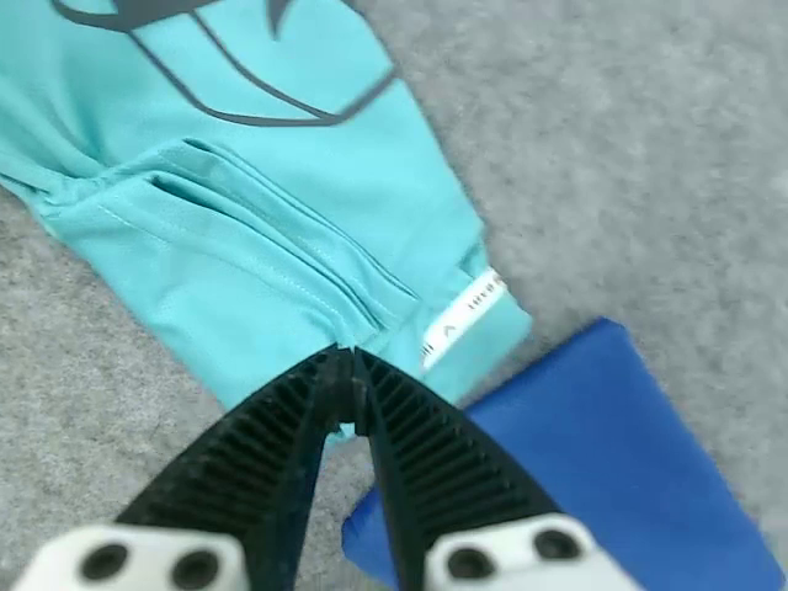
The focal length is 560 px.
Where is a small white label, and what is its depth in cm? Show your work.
Location: (467, 307)
Endpoints: (421, 354), (499, 276)
Apparent size = √((499 − 421)² + (354 − 276)²) = 110 px
Physical size ≈ 4.2 cm
Distance = focal length × physical size ÷ apparent size = 560 × 4.2 ÷ 110 = 21.4 cm
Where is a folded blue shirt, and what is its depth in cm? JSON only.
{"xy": [617, 467], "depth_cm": 25.8}
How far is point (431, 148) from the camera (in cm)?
21.0
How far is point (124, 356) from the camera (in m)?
0.228
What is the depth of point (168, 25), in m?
0.192
